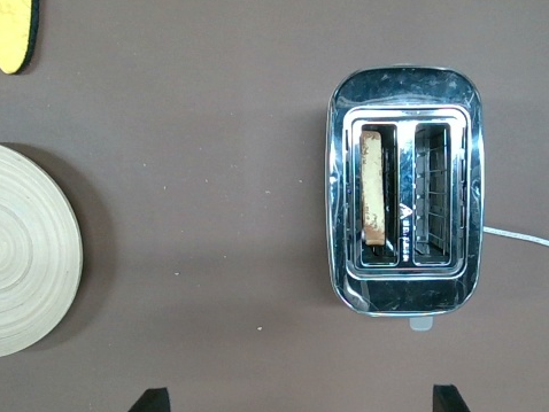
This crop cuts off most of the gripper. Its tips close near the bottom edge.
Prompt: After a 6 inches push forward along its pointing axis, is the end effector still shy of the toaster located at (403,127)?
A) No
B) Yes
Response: B

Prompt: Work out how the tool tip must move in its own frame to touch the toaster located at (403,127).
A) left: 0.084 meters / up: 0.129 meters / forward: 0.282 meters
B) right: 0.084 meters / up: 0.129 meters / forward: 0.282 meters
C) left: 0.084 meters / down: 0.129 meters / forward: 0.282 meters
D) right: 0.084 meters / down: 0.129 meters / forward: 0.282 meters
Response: B

